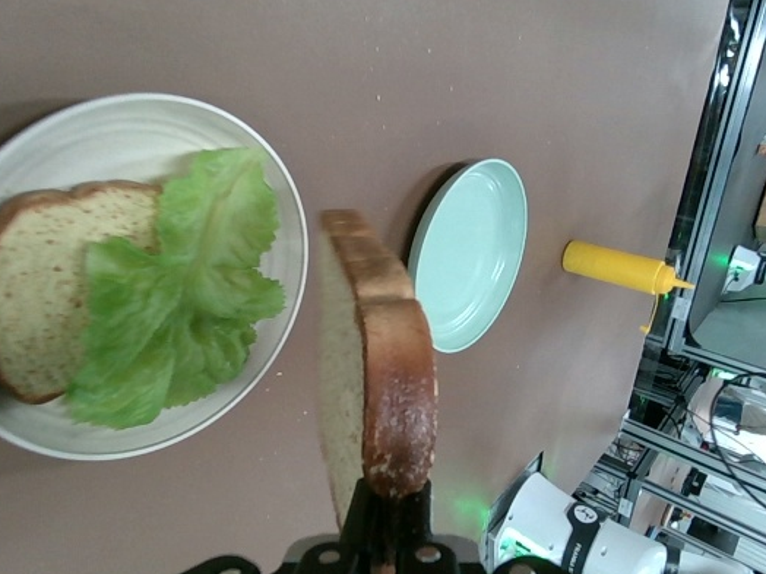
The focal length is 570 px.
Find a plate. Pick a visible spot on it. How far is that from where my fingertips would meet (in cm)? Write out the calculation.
Where the fingertips would meet: at (391, 511), depth ≈ 16.4 cm
Plate: at (132, 136), depth ≈ 29.1 cm
Ahead = object depth - fingertip depth = 29.1 - 16.4 = 12.7 cm
Right of the fingertips ≈ -14.2 cm
Down from the fingertips ≈ -14.5 cm
Total distance = √(ahead² + right² + down²) = √(12.7² + (-14.2)² + (-14.5)²) = 23.9 cm
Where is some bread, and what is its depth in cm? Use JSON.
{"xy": [28, 308], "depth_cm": 26.5}
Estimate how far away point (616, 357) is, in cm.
134.8
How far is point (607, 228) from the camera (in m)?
1.009
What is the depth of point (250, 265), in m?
0.331
